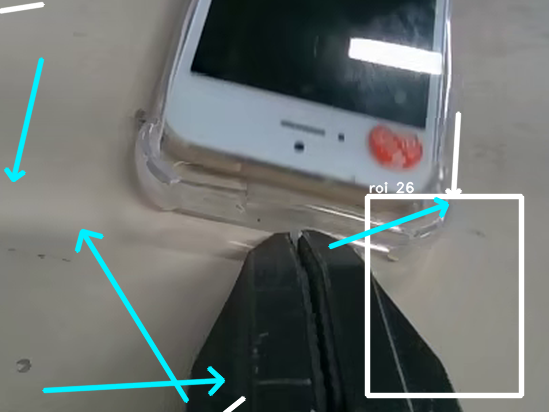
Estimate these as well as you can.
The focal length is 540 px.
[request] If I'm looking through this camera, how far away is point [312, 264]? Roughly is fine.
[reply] 81 millimetres.
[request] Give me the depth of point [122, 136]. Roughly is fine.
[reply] 106 millimetres.
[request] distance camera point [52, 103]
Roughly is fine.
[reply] 107 millimetres.
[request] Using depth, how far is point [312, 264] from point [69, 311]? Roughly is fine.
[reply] 43 millimetres.
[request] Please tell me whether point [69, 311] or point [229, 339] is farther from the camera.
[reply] Point [69, 311].
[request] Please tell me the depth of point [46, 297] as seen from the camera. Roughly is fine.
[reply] 91 millimetres.
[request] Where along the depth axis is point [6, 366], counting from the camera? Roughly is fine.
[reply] 85 millimetres.
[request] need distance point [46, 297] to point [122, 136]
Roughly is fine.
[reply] 35 millimetres.
